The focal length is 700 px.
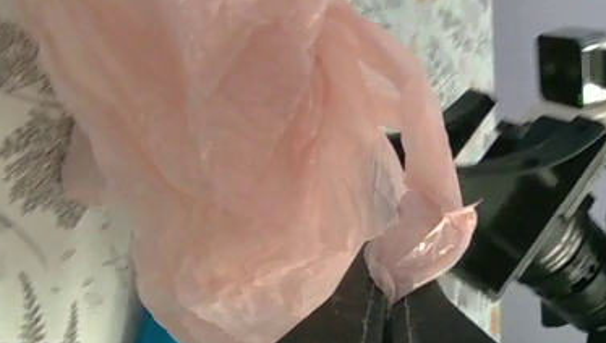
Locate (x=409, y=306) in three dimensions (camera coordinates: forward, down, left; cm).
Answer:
(10.3, 2.0, -1.6)

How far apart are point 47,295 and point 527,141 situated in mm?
240

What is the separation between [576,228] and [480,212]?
8.3cm

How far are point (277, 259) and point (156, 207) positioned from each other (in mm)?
37

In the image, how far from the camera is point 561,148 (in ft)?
1.046

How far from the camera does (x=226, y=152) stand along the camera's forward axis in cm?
17.5

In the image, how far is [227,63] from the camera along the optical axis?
172 millimetres

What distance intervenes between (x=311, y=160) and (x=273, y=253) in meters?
0.025

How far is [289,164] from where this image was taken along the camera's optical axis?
170 mm

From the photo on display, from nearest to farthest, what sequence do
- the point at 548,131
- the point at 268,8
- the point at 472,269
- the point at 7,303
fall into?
the point at 268,8 → the point at 7,303 → the point at 472,269 → the point at 548,131

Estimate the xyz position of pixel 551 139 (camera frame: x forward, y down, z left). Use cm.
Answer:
(32.5, -1.5, -12.1)

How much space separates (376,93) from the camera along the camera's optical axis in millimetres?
158

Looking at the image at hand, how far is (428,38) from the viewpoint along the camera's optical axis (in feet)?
2.129

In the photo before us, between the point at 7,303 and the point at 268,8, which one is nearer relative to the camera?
the point at 268,8

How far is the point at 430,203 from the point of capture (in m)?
0.138

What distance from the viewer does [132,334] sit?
324 millimetres

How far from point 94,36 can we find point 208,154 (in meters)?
0.048

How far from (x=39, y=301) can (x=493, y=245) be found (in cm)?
19.1

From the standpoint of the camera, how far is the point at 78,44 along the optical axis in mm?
195

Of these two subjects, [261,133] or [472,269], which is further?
[472,269]

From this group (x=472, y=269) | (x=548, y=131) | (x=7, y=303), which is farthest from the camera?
(x=548, y=131)

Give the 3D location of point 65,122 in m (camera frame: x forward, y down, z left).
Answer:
(0.297, -0.020, 0.094)

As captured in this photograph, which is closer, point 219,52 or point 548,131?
point 219,52
